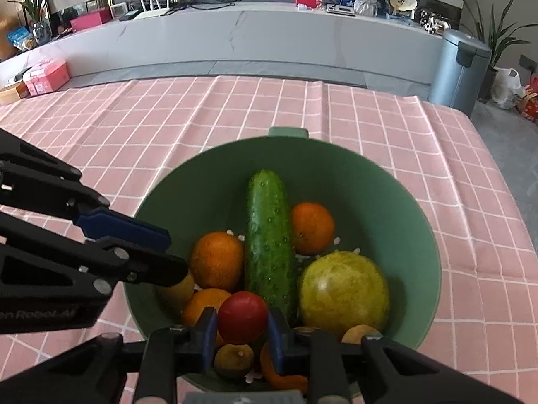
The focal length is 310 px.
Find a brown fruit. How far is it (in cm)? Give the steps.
Location: (217, 258)
Edges: (212, 287), (220, 231)
Span in pixels = sqrt((220 - 212)^2 + (287 - 231)^2) = 57 px
True span ≈ 4.0 cm
Distance from the camera = focal length * true span / span in pixels = 310 * 4.0 / 57 = 21.8 cm
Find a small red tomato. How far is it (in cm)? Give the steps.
Location: (244, 313)
Edges: (242, 291), (242, 344)
Span in pixels = 344 - 291 = 53 px
True span ≈ 2.4 cm
Distance from the camera = focal length * true span / span in pixels = 310 * 2.4 / 53 = 14.0 cm
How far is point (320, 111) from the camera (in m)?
0.388
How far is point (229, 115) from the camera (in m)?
0.395
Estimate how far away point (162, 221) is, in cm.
21.1
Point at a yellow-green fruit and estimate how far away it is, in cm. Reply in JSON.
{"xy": [343, 294], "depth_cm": 17.1}
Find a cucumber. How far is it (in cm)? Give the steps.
Location: (269, 249)
Edges: (245, 248), (292, 246)
Span in pixels = sqrt((292 - 245)^2 + (248 - 246)^2) = 47 px
True span ≈ 3.2 cm
Distance from the camera = focal length * true span / span in pixels = 310 * 3.2 / 47 = 21.1 cm
